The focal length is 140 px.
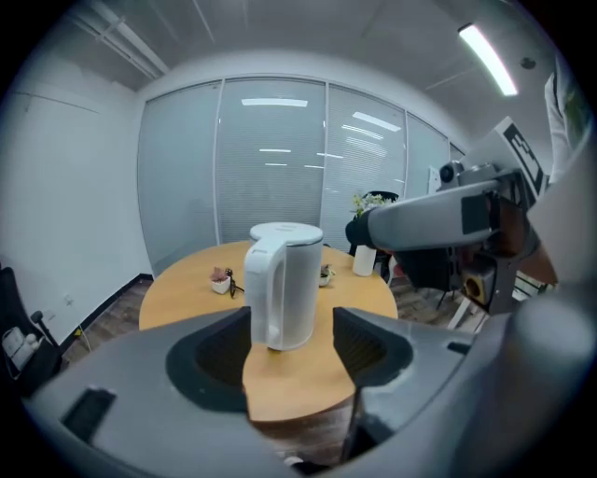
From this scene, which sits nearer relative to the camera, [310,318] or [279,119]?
[310,318]

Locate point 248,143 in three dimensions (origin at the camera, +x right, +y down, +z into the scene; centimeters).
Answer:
(-45.2, -89.0, 112.0)

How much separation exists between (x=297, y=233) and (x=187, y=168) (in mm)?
1542

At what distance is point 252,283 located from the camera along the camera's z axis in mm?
146

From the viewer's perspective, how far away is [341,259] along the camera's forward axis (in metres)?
0.748

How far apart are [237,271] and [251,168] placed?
3.320ft

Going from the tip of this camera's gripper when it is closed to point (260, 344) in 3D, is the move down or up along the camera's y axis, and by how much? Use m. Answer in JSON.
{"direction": "down", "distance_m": 0.184}

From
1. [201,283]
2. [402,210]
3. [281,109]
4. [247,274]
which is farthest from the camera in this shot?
[281,109]

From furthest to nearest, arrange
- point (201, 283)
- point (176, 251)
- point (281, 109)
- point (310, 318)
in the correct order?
point (176, 251)
point (281, 109)
point (201, 283)
point (310, 318)

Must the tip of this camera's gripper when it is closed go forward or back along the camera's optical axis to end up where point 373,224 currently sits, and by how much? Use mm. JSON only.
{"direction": "back", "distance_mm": 37}

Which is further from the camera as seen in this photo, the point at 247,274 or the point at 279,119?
the point at 279,119

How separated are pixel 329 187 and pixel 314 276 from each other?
128.3 cm

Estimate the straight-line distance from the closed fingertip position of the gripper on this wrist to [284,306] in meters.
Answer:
0.124

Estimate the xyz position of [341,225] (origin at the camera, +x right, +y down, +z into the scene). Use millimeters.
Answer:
(476, -148, 1467)

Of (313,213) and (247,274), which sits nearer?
(247,274)

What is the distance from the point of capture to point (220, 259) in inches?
26.95

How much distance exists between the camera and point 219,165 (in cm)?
113.7

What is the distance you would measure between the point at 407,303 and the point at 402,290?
1.063 ft

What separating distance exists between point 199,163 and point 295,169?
0.935 meters

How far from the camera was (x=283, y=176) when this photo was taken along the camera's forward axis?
1.252 m

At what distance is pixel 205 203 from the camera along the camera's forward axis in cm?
120.6

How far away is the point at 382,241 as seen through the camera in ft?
0.235

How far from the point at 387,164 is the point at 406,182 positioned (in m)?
0.365

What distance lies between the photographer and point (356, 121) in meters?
1.171

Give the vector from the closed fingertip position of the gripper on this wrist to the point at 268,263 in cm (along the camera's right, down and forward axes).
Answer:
(-3.9, -2.7, 3.6)

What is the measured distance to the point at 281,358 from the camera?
9.42 inches

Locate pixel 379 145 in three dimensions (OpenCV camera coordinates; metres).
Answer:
(0.912, -1.051, 1.270)
